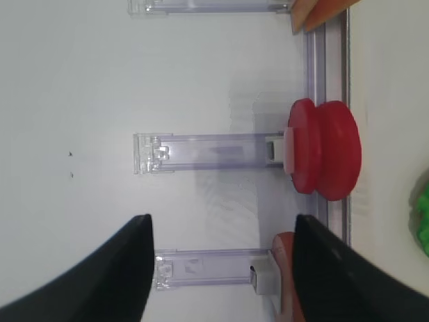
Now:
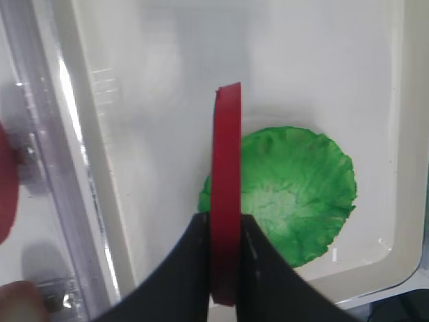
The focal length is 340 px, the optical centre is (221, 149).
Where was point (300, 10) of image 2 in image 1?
out of view
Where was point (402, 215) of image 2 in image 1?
out of view
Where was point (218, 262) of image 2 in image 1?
moved
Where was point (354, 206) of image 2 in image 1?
out of view
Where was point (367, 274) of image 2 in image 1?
out of view
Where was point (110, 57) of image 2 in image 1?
[365, 92]
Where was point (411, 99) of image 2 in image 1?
out of view
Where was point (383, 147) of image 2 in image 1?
out of view
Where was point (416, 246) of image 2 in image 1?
out of view
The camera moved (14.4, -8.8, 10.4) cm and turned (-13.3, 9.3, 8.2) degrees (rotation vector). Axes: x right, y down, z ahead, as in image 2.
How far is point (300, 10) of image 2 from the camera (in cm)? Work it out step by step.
In image 1: out of view, so can't triangulate
Depth by eye ≈ 23.6 cm
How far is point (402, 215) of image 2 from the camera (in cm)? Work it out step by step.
In image 1: out of view, so can't triangulate
Depth by eye ≈ 29.9 cm
